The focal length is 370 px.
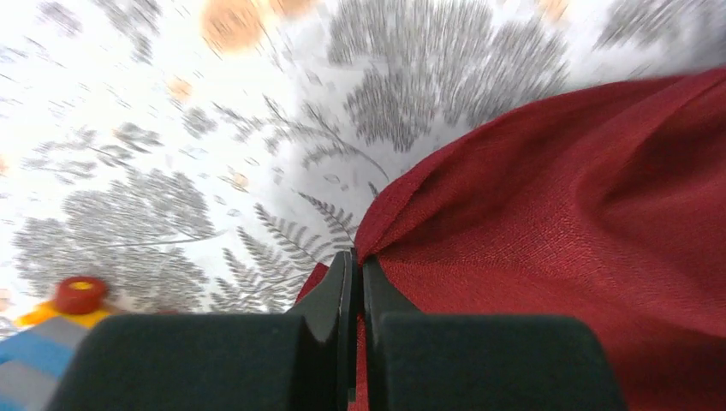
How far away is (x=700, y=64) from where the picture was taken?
18.7cm

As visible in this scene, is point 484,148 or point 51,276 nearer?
point 484,148

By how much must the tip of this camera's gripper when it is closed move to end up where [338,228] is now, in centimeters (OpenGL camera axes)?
(-1.4, 0.7, -7.6)

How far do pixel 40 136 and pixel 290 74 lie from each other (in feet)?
0.58

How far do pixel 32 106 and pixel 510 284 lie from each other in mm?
321

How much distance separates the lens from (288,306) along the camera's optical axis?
0.24 metres

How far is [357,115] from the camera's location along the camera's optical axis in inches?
8.43

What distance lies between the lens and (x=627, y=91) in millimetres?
191

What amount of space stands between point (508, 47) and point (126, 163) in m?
0.24

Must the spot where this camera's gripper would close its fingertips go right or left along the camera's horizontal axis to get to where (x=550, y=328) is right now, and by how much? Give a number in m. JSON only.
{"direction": "right", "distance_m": 0.019}

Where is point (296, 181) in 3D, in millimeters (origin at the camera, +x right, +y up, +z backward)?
(-42, 17, -225)

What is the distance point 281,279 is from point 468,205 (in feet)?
0.41

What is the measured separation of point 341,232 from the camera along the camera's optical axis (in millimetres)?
226

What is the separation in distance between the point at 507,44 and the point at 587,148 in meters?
0.07

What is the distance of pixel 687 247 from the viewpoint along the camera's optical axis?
184 millimetres

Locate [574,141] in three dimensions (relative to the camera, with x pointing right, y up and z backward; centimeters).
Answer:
(11.1, 3.6, -19.4)

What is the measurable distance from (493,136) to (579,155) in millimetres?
46

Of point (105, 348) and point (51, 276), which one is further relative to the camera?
point (51, 276)

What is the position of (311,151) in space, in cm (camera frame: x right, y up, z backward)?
(-3.2, 3.5, -22.1)

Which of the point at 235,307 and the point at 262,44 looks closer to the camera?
the point at 262,44

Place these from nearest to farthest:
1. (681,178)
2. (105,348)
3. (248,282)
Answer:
(105,348) → (681,178) → (248,282)

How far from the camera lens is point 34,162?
0.809 ft

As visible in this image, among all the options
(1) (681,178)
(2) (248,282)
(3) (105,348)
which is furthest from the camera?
(2) (248,282)

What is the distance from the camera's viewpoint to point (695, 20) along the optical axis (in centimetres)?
18.5

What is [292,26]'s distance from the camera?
211 mm

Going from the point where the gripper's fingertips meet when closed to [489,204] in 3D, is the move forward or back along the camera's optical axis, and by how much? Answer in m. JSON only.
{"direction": "forward", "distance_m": 0.049}

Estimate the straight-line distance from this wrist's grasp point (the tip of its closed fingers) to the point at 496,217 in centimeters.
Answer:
9.0
